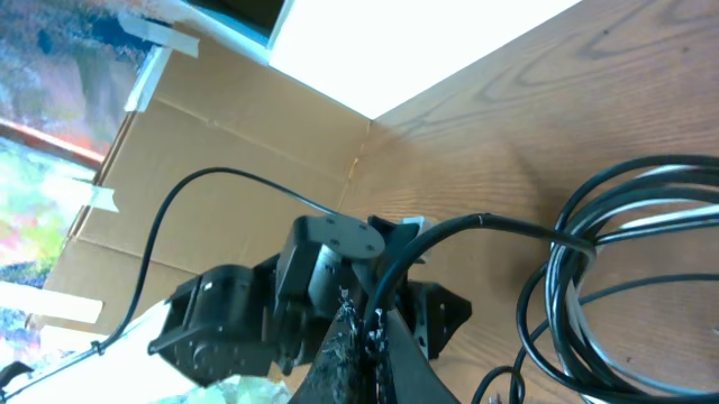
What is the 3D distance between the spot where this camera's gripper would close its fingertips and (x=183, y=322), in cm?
21.3

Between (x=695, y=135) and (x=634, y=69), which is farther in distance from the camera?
(x=634, y=69)

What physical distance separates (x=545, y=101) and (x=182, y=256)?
0.847 m

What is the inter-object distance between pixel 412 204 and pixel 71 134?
0.790 metres

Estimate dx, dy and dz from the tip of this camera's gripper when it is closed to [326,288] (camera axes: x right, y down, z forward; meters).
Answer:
(-0.020, 0.026, 0.154)

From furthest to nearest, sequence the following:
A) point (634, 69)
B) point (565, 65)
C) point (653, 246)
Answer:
point (565, 65) > point (634, 69) > point (653, 246)

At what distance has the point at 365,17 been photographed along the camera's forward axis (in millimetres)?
717

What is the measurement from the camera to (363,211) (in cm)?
92.3

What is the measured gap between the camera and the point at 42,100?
0.810m

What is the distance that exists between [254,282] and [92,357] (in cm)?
13.4

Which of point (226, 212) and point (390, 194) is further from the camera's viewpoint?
point (226, 212)

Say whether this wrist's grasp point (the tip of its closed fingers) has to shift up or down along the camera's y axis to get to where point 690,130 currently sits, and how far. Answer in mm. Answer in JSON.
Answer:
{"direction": "up", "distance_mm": 98}

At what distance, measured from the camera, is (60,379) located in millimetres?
270

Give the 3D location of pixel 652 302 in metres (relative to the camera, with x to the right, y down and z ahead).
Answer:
(0.250, 0.086, 0.305)

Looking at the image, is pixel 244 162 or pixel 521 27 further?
pixel 244 162

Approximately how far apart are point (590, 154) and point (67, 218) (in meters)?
1.012

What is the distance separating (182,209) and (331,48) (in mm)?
536

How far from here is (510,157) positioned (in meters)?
0.524

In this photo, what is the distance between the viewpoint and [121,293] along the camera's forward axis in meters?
0.855

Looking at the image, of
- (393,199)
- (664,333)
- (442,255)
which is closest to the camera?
(664,333)

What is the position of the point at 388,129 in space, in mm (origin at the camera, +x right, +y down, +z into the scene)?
(86, -191, 988)

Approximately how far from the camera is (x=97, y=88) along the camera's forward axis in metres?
0.851

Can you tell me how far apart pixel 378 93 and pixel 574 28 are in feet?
1.751

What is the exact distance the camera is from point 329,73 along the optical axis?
3.162 ft

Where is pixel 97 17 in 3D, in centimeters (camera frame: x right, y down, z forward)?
(-61.6, -43.5, 85.8)

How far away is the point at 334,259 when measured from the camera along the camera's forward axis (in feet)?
0.789

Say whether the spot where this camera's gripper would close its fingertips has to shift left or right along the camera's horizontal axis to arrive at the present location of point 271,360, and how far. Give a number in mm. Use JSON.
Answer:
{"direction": "left", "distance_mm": 60}
